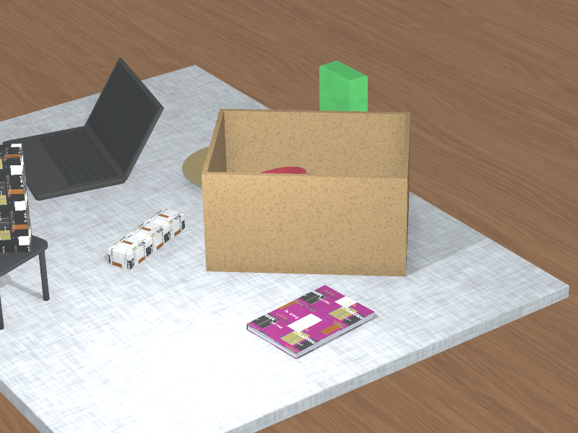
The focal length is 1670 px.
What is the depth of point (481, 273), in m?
3.33
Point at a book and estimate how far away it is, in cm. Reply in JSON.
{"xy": [310, 321], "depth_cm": 315.7}
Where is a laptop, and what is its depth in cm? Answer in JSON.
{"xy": [95, 142], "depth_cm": 385.2}
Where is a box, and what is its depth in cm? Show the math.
Position in the image: (146, 239)
Endpoints: (138, 227), (155, 250)
Size in the image = √((155 − 138)² + (250 − 227)²) = 29 px
True size ≈ 6.1 cm
Depth = focal length × true size ÷ size in the image = 1670 × 6.1 ÷ 29 = 351.3 cm
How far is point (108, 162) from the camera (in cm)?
375.8
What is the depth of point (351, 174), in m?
3.55
